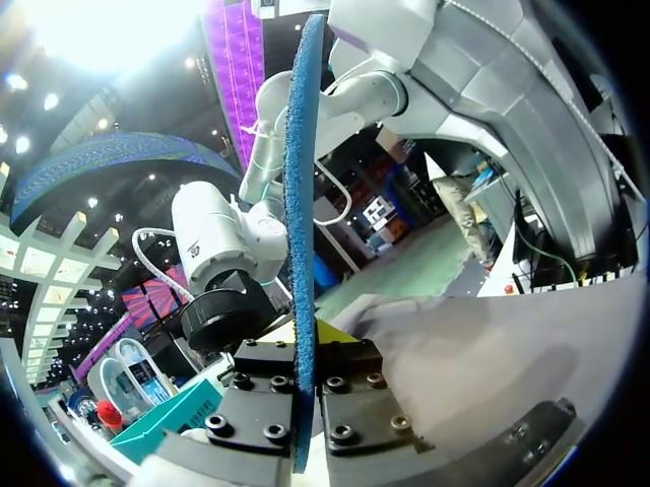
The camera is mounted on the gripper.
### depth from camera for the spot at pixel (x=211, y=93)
11.4 ft or so.

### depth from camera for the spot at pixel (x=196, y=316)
0.5 ft or so.

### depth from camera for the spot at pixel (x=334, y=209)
22.6 ft or so.

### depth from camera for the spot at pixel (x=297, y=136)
0.2 ft or so.

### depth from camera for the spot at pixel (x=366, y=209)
20.7 ft or so.

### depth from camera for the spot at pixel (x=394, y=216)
18.9 ft or so.

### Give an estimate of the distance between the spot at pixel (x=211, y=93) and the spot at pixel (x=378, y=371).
Straight line: 17.5 ft.

